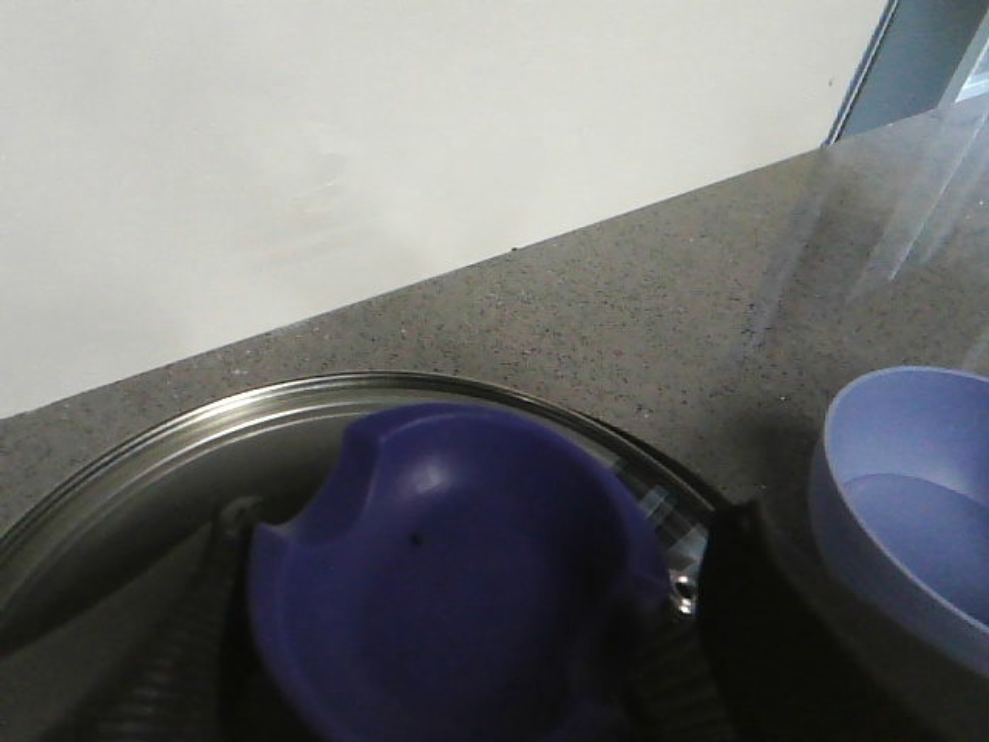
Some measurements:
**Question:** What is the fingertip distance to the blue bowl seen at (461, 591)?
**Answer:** 0.7 centimeters

